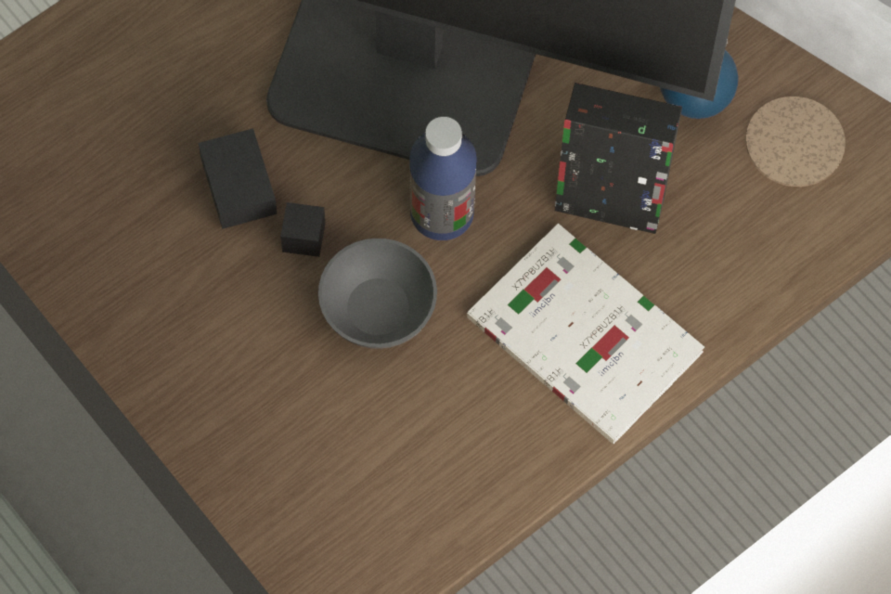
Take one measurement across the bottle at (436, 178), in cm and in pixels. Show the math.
True size ≈ 5.5 cm
Opposite edges: (410, 178), (475, 178)
Size in pixels = 475 − 410 = 65 px
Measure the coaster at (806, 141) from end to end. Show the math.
True size ≈ 8.8 cm
Opposite edges: (746, 141), (845, 141)
Size in pixels = 845 − 746 = 99 px
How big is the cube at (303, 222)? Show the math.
True size ≈ 4.3 cm
Opposite edges: (299, 253), (306, 205)
Size in pixels = √((306 − 299)² + (253 − 205)²) = 49 px
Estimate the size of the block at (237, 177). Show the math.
True size ≈ 7.9 cm
Opposite edges: (225, 136), (250, 220)
Size in pixels = √((250 − 225)² + (220 − 136)²) = 88 px
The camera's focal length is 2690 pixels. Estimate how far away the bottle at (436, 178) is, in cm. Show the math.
Depth = focal length × true size / size in pixels = 2690 × 5.5 / 65 = 227.6 cm
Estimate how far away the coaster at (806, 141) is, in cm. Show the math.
Depth = focal length × true size / size in pixels = 2690 × 8.8 / 99 = 239.1 cm
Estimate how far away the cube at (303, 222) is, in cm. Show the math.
Depth = focal length × true size / size in pixels = 2690 × 4.3 / 49 = 236.1 cm
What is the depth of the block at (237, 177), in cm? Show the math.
Depth = focal length × true size / size in pixels = 2690 × 7.9 / 88 = 241.5 cm
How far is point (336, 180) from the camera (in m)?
2.395
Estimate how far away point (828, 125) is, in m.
2.418
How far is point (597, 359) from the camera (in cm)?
231.7
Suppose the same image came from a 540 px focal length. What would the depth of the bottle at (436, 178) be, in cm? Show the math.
Depth = focal length × true size / size in pixels = 540 × 5.5 / 65 = 45.7 cm
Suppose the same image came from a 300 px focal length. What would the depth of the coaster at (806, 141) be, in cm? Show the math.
Depth = focal length × true size / size in pixels = 300 × 8.8 / 99 = 26.7 cm
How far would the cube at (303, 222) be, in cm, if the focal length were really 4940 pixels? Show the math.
Depth = focal length × true size / size in pixels = 4940 × 4.3 / 49 = 433.5 cm
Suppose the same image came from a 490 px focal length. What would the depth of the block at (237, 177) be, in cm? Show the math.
Depth = focal length × true size / size in pixels = 490 × 7.9 / 88 = 44.0 cm
